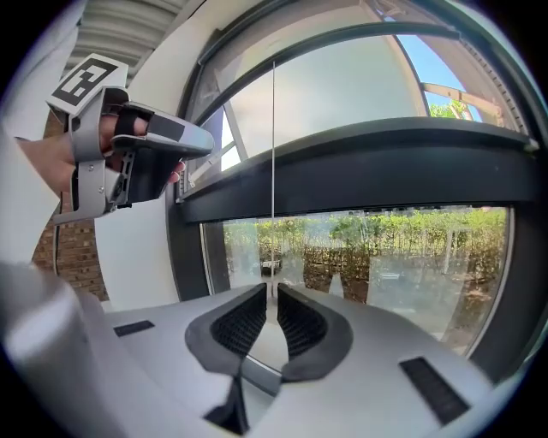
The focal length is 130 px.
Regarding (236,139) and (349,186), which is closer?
(349,186)

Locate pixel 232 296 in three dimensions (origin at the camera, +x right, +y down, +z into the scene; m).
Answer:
(-0.030, 0.055, 0.082)

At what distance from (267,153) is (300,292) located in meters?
0.167

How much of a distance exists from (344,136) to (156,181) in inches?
8.40

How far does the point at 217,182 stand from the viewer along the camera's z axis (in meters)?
0.232

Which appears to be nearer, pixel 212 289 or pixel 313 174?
pixel 313 174

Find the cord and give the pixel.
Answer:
(273, 178)

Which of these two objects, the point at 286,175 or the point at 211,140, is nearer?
the point at 211,140

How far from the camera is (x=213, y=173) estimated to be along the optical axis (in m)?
0.485

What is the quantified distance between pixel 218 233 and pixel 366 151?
19.17 inches

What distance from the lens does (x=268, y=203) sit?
0.620 ft

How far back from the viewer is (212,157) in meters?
0.471

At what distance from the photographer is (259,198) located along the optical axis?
0.196 meters

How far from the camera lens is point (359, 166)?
0.117 meters

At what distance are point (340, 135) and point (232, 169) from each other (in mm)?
168

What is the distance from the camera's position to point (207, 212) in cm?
28.5

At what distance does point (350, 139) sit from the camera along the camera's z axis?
0.110 m

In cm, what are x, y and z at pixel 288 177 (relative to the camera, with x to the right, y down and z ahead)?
(1.8, -5.7, 16.5)
